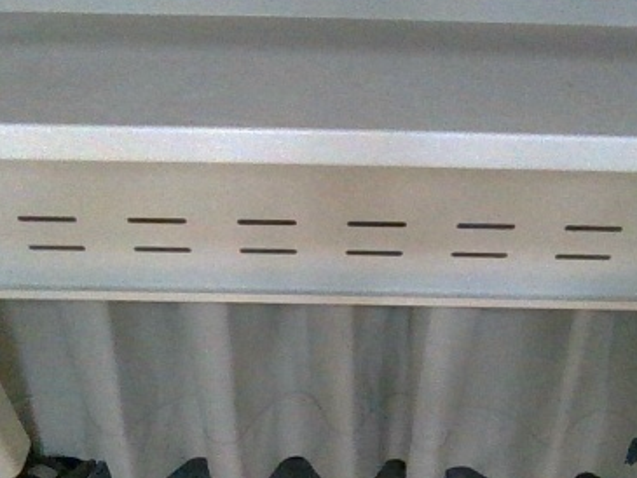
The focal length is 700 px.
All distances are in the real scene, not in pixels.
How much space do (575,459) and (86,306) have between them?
57.3 centimetres

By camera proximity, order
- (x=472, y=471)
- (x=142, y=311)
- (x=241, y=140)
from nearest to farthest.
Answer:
(x=241, y=140) < (x=142, y=311) < (x=472, y=471)

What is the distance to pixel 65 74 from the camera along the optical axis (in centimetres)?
48.1

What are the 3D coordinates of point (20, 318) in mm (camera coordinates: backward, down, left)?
(-707, 82, 306)

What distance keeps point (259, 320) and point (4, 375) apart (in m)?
0.286

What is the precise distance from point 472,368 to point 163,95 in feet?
1.516

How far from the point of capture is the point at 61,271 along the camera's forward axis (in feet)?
1.880

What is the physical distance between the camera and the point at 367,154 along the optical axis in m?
0.390

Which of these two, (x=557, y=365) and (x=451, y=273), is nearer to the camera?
(x=451, y=273)

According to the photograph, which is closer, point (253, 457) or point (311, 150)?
point (311, 150)

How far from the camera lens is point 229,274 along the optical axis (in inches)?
22.81

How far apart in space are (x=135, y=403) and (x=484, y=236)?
0.423m

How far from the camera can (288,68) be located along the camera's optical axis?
500 millimetres

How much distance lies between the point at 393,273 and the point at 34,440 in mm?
479

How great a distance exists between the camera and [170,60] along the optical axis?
0.505 meters

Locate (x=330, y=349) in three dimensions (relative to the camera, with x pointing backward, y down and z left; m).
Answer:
(-0.715, 0.115, -0.013)

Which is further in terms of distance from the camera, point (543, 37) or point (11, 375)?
point (11, 375)

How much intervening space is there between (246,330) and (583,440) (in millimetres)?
412

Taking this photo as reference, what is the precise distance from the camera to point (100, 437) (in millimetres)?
748

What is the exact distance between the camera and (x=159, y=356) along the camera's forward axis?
29.58 inches

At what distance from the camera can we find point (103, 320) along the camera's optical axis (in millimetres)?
691

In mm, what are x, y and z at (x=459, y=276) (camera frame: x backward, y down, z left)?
(-581, 32, -118)

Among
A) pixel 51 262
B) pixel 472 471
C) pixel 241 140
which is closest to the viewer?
pixel 241 140
